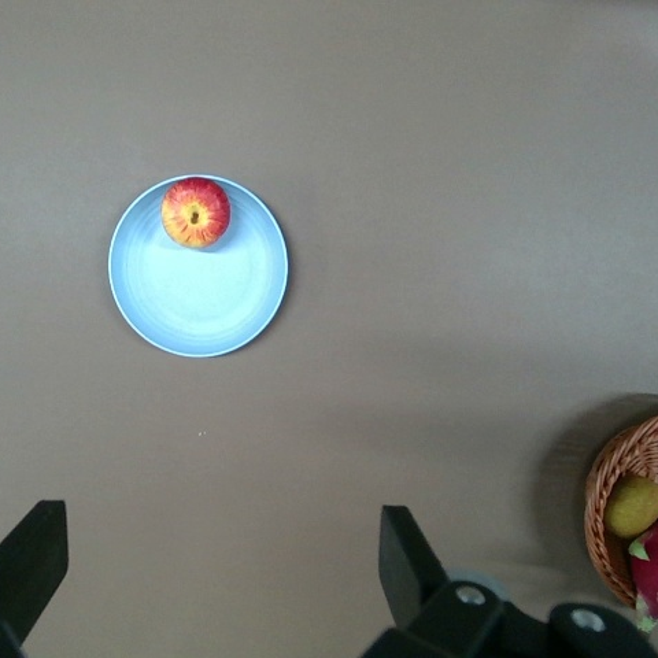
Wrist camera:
(1) If you tore the picture into two strips with a vertical tear separating the apple from the green fruit at x=635, y=503, which strip would the green fruit at x=635, y=503 be on, the right or left strip?
Solution: right
(2) If the robot clears objects from right to left in the image, which does it pick first, the green fruit at x=635, y=503 or the apple?
Solution: the green fruit
(3) Should a rope on the plate at x=196, y=302 be pulled leftwards to centre it in the frame?
Solution: no
